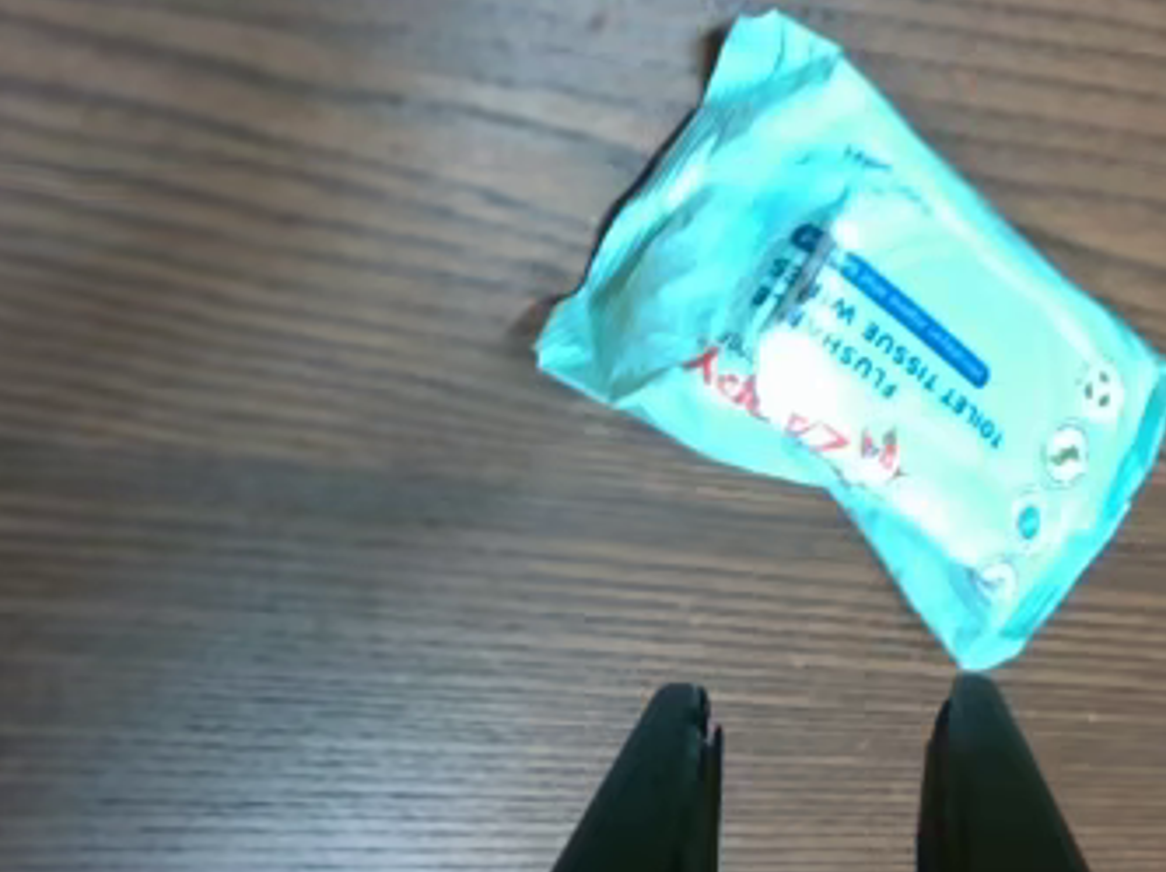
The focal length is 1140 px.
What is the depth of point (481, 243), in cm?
20.7
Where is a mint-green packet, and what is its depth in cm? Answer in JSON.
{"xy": [817, 313], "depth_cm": 20.0}
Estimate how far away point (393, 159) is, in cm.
19.9
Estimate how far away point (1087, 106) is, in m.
0.243
